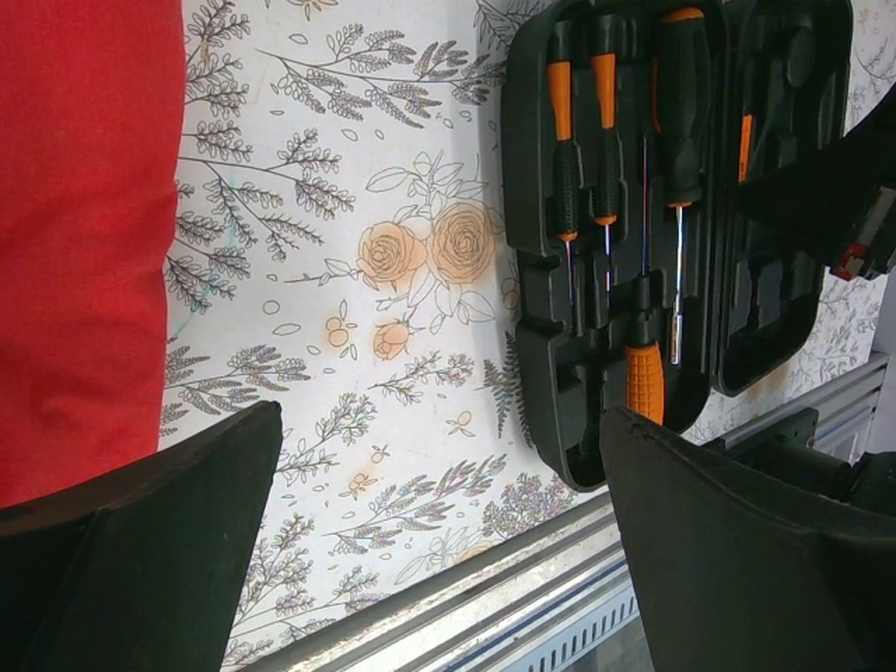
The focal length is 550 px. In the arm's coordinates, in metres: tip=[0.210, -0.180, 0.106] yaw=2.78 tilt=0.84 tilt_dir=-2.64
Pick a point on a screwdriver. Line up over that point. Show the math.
Screwdriver: at (682, 49)
Going straight down, the gripper lands at: (304, 336)
Gap right in the image ≈ 0.191 m
Gap up in the image ≈ 0.127 m
Image right, in the arm's axes = (cos(yaw), sin(yaw)) = (cos(2.78), sin(2.78)) = (-0.935, 0.354)
Image up, in the arm's axes = (-sin(yaw), cos(yaw)) = (-0.354, -0.935)
Move = gap right * image right + gap up * image up = 0.191 * (-0.935, 0.354) + 0.127 * (-0.354, -0.935) = (-0.224, -0.051) m
Target = tip + move = (0.210, -0.180) + (-0.224, -0.051) = (-0.014, -0.231) m
Distance to move = sqrt((-0.224)^2 + (-0.051)^2) = 0.230 m
Already lined up (within 0.02 m)? 0.230 >= 0.02, so no
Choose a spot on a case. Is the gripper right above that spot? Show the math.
Case: at (779, 52)
Going straight down, the gripper lands at: (304, 336)
Gap right in the image ≈ 0.320 m
Gap up in the image ≈ 0.146 m
Image right, in the arm's axes = (cos(yaw), sin(yaw)) = (cos(2.78), sin(2.78)) = (-0.935, 0.354)
Image up, in the arm's axes = (-sin(yaw), cos(yaw)) = (-0.354, -0.935)
Move = gap right * image right + gap up * image up = 0.320 * (-0.935, 0.354) + 0.146 * (-0.354, -0.935) = (-0.351, -0.023) m
Target = tip + move = (0.210, -0.180) + (-0.351, -0.023) = (-0.141, -0.203) m
Distance to move = sqrt((-0.351)^2 + (-0.023)^2) = 0.352 m
Lined up (within 0.02 m)? 0.352 >= 0.02, so no
